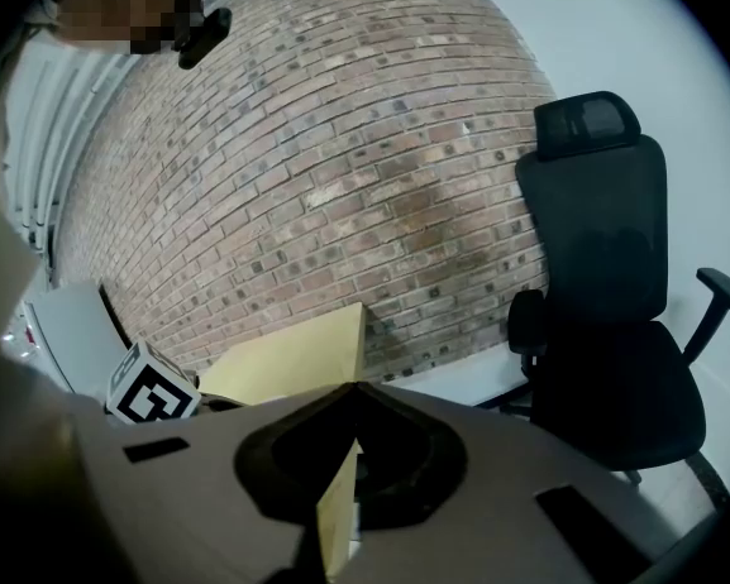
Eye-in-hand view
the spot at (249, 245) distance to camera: 575 millimeters
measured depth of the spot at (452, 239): 563 millimeters
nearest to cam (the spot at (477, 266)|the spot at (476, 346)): the spot at (477, 266)
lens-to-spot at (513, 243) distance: 558 millimeters
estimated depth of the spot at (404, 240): 569 millimeters
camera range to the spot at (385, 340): 690 millimeters
